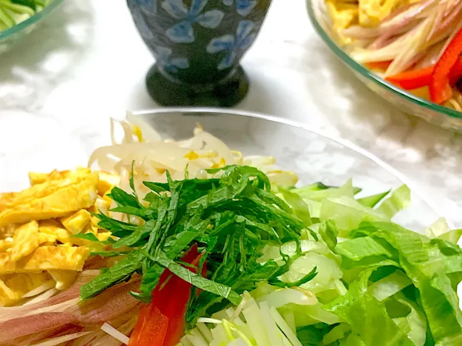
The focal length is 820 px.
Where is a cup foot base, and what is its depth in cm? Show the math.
Pixel: (195, 96)
Edge pixels: (147, 90), (247, 91)
Span in the image = sqrt((247 - 147)^2 + (91 - 90)^2) = 100 px
Physical span: about 5.9 cm
Distance from the camera = focal length * physical span / span in the image = 820 * 5.9 / 100 = 48.4 cm
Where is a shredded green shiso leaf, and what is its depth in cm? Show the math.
Pixel: (208, 225)
Edge pixels: (85, 238), (302, 225)
Span in the image = sqrt((302 - 85)^2 + (238 - 225)^2) = 217 px
Physical span: about 8.4 cm
Distance from the camera = focal length * physical span / span in the image = 820 * 8.4 / 217 = 31.7 cm
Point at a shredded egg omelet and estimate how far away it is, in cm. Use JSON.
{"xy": [31, 239], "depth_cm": 34.1}
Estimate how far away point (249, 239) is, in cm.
31.6
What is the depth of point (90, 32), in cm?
54.3
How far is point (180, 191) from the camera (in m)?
0.32
